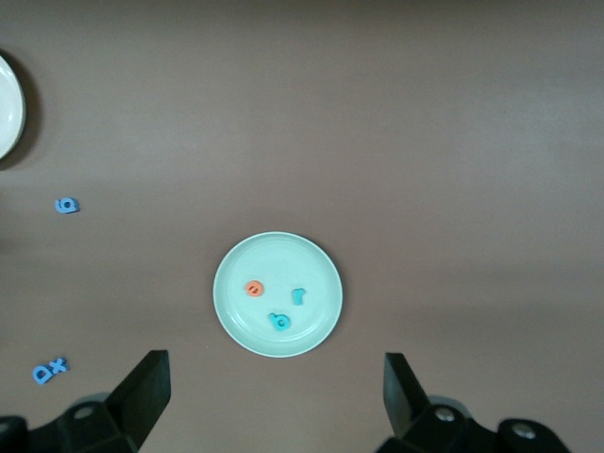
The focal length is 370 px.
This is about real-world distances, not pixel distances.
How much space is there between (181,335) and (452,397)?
0.449 meters

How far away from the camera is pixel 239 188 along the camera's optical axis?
56.8 cm

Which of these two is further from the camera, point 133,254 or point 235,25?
point 133,254

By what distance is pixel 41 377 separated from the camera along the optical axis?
627 mm

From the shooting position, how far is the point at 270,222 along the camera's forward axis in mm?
570

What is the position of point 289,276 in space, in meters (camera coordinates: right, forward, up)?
(-0.024, 0.572, -0.075)

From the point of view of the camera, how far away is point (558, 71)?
1.686 feet

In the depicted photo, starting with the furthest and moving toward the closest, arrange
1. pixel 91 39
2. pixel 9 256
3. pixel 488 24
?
pixel 9 256 → pixel 91 39 → pixel 488 24

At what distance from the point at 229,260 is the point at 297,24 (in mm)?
366

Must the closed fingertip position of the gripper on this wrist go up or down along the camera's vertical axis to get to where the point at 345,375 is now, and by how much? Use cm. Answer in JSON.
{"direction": "down", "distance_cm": 17.8}

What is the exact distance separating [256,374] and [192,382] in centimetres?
11.1

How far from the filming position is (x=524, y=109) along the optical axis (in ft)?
1.715

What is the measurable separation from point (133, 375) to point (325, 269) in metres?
0.443

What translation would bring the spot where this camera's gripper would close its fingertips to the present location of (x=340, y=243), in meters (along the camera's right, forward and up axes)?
(0.066, 0.401, 0.035)

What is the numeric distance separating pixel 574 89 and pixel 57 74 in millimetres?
778

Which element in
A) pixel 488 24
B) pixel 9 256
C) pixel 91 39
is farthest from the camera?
pixel 9 256

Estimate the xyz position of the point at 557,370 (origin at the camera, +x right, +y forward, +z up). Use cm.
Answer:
(39.0, 55.8, -22.0)

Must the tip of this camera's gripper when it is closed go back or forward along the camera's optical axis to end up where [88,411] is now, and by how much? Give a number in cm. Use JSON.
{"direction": "back", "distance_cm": 6.0}

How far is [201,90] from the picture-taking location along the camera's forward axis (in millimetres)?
556

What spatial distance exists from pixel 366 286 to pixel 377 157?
0.652ft

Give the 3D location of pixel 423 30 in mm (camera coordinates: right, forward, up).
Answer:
(171, 522, 284)

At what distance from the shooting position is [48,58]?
0.570 metres

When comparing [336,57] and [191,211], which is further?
[191,211]

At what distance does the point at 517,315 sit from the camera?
0.555m

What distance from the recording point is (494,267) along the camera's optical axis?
550 mm

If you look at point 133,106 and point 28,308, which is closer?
point 133,106

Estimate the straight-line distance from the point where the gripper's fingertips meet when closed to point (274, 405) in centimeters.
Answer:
50.0
